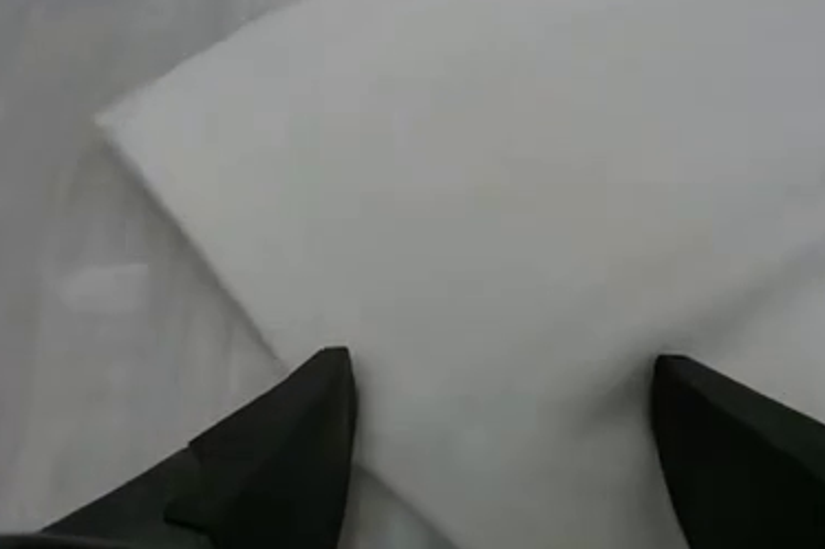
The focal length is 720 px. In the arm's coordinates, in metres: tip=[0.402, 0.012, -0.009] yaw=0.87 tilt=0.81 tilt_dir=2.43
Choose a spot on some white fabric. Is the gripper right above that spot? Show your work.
White fabric: pixel (702, 111)
Going straight down, the gripper lands at: (500, 399)
Error right in the image ≈ 0.037 m
Error up in the image ≈ 0.048 m
Image right, in the arm's axes = (cos(yaw), sin(yaw)) = (cos(0.87), sin(0.87)) = (0.645, 0.764)
Image up, in the arm's axes = (-sin(yaw), cos(yaw)) = (-0.764, 0.645)
Move = error right * image right + error up * image up = 0.037 * (0.645, 0.764) + 0.048 * (-0.764, 0.645) = (-0.013, 0.059) m
Goal = tip + move = (0.402, 0.012) + (-0.013, 0.059) = (0.389, 0.071) m
Length of the move = sqrt((-0.013)^2 + 0.059^2) = 0.060 m
Lined up (within 0.02 m)? 0.060 >= 0.02, so no
